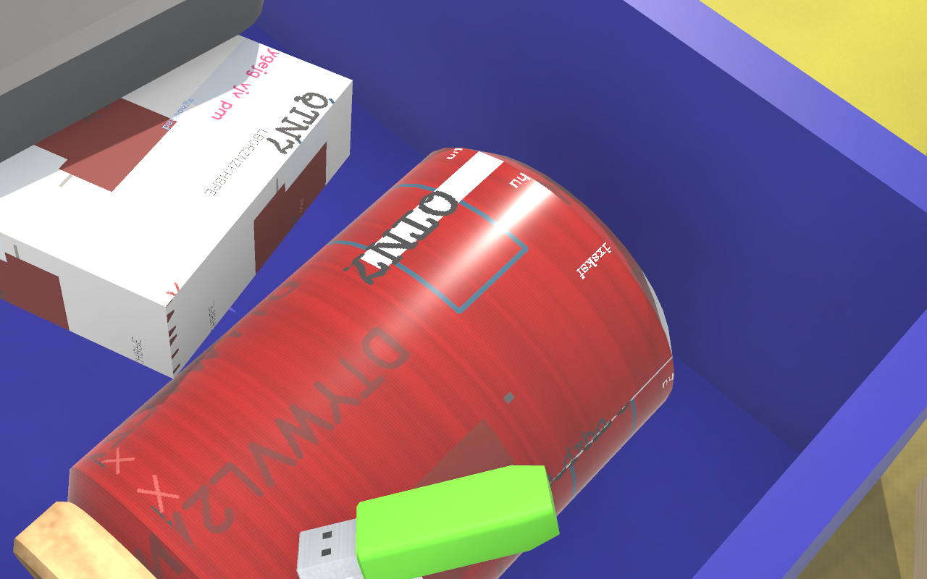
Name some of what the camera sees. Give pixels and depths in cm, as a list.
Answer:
- plug (435, 527): 25.7 cm

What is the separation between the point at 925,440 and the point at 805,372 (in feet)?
0.191

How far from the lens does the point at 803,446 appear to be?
36.5cm

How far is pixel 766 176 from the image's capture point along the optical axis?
11.68 inches

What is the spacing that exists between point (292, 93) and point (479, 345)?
0.082 meters

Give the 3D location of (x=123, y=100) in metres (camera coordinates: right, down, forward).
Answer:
(-0.078, -0.044, 0.324)

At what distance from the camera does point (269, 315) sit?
304 mm

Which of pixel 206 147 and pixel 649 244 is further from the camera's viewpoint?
pixel 649 244

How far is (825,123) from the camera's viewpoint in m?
0.277

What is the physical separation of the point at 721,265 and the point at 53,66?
0.158 m

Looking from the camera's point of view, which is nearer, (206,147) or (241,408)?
(241,408)

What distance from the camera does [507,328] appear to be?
0.295 m

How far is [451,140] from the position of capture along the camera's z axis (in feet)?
1.284

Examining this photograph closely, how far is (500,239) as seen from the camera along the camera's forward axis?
0.991ft

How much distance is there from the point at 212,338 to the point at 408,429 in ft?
0.377

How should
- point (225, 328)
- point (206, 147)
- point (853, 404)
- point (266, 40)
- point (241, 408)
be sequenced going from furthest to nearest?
1. point (266, 40)
2. point (225, 328)
3. point (206, 147)
4. point (241, 408)
5. point (853, 404)

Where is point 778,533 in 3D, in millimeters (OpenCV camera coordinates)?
(53, 41, 236)

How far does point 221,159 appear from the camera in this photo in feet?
1.032
